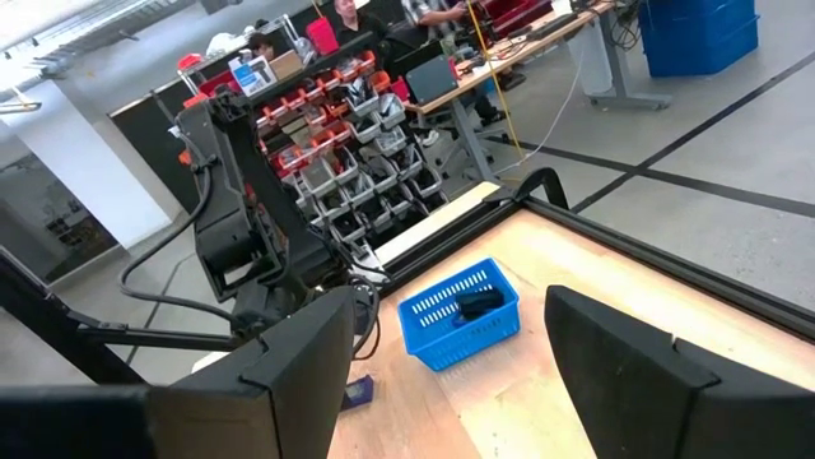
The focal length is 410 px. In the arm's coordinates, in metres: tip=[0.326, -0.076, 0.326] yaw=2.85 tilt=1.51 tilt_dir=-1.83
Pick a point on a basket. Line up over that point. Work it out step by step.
Basket: pixel (439, 343)
Going straight down, the gripper lands: below the image
Error right in the image ≈ -0.102 m
Error up in the image ≈ 0.311 m
Image right, in the arm's axes = (cos(yaw), sin(yaw)) = (cos(2.85), sin(2.85)) = (-0.958, 0.287)
Image up, in the arm's axes = (-sin(yaw), cos(yaw)) = (-0.287, -0.958)
Move = error right × image right + error up × image up = -0.102 × (-0.958, 0.287) + 0.311 × (-0.287, -0.958) = (0.008, -0.327) m
New position = tip + move = (0.326, -0.076) + (0.008, -0.327) = (0.334, -0.403) m
Distance to move = √(0.008² + (-0.327)²) = 0.327 m
Lined up already (within 0.02 m)? 0.327 ≥ 0.02, so no
